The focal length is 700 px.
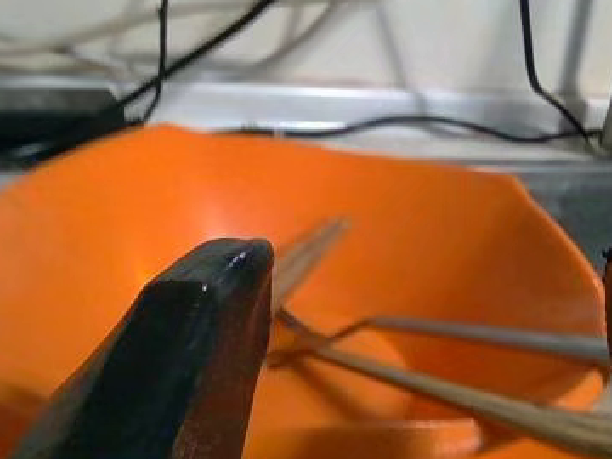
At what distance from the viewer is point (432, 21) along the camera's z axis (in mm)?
522

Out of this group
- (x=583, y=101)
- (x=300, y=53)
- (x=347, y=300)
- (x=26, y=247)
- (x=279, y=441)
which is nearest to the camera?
(x=279, y=441)

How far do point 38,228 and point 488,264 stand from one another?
155 mm

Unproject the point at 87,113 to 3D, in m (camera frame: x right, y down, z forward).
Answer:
(-0.129, -0.069, 0.425)

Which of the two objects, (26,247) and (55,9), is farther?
(55,9)

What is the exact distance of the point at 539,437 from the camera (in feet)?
0.414

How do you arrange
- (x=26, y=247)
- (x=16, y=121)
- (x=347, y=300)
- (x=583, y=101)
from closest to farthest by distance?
(x=26, y=247) → (x=347, y=300) → (x=16, y=121) → (x=583, y=101)

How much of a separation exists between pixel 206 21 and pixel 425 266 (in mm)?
269

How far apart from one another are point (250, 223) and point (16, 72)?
240 mm

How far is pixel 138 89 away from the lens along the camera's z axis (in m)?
0.432

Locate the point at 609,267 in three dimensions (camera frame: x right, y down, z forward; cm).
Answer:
(4.6, 0.6, 10.2)

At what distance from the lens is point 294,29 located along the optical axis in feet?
1.609

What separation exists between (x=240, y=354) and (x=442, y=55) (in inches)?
19.31

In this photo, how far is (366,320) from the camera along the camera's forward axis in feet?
0.878

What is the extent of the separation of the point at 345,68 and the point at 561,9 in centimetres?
19.4

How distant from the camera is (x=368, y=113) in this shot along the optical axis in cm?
52.8

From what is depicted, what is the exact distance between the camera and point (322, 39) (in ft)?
1.648

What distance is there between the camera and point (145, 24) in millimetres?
447

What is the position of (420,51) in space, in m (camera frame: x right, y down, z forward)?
(0.090, -0.139, 0.530)

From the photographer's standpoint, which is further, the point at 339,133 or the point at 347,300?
the point at 339,133

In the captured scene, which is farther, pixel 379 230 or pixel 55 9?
pixel 55 9

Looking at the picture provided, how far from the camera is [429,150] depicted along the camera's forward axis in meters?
0.508
